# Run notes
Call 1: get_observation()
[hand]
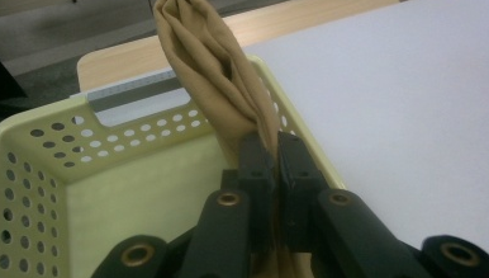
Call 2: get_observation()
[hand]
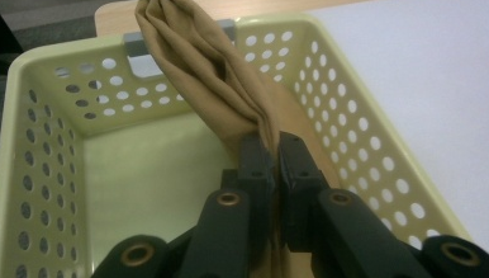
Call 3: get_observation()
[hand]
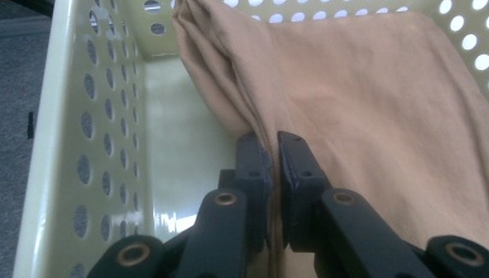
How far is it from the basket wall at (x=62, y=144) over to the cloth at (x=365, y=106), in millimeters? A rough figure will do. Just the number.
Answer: 137
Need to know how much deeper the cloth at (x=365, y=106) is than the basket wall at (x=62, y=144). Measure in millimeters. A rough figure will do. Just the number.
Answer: 75
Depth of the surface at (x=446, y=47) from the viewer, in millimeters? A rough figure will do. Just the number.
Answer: 158
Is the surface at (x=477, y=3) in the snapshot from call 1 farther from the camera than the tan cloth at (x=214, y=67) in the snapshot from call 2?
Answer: Yes.
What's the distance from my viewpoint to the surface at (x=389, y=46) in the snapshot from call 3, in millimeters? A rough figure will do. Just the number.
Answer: 162
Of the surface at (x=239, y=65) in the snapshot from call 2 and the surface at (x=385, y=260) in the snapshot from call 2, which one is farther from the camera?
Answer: surface at (x=239, y=65) in the snapshot from call 2
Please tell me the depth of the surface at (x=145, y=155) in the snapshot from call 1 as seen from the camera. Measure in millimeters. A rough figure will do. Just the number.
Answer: 270
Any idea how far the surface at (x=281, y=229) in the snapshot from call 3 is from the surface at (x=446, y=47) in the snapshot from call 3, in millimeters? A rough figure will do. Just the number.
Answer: 150
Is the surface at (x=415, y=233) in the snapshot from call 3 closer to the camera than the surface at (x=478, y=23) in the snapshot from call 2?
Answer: Yes.
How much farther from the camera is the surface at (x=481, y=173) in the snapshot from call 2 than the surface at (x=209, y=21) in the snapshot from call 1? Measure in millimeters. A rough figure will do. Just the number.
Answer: 135
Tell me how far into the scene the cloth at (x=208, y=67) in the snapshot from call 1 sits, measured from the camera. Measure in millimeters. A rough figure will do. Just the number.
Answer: 111
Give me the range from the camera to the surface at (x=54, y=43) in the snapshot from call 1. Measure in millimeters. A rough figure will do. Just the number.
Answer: 1270
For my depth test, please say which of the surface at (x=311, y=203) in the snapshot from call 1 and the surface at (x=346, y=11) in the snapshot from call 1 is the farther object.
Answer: surface at (x=346, y=11) in the snapshot from call 1
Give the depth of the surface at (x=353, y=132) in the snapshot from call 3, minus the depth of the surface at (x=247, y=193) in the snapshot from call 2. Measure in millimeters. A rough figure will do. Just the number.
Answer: 49
